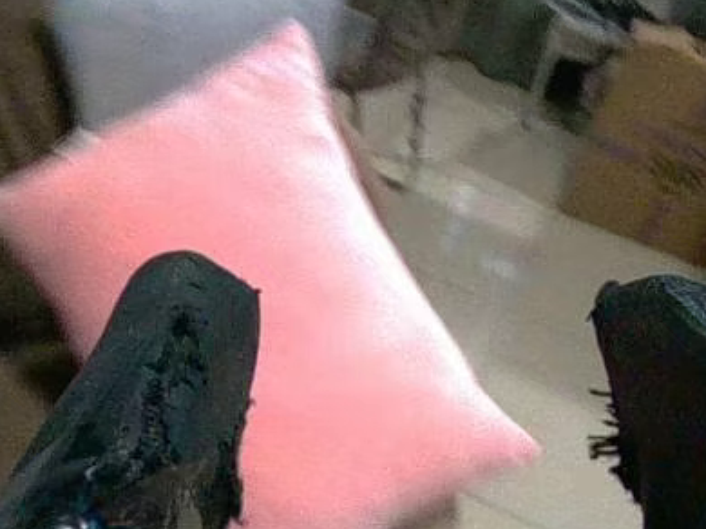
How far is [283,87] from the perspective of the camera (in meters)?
0.565

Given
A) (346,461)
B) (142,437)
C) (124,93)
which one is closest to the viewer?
(142,437)

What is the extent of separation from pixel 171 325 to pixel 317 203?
0.468m

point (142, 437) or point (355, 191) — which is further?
point (355, 191)

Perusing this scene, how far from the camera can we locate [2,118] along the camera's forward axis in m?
0.666

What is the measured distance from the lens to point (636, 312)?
0.091m

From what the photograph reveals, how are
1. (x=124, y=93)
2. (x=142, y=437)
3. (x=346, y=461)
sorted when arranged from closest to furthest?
(x=142, y=437), (x=346, y=461), (x=124, y=93)

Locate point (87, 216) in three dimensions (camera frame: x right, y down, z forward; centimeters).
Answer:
(-18.0, -3.3, 50.7)

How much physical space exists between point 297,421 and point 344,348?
0.189 ft

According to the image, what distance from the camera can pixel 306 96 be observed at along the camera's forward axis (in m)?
0.577

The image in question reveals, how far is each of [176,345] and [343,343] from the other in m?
0.436

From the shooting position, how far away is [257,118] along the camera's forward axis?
54.9 centimetres

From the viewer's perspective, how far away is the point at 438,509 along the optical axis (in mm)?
650

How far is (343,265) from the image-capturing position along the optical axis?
1.740ft

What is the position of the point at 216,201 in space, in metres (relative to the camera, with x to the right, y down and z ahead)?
(-0.095, -0.044, 0.516)

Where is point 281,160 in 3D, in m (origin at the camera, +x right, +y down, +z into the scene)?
(-0.053, -0.077, 0.542)

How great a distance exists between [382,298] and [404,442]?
0.335ft

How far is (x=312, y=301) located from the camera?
0.510m

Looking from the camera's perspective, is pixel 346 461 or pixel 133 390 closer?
pixel 133 390

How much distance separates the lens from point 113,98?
2.034ft

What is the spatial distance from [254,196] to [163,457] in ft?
1.525

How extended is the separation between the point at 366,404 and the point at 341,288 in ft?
0.267

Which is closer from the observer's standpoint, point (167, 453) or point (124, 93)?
point (167, 453)
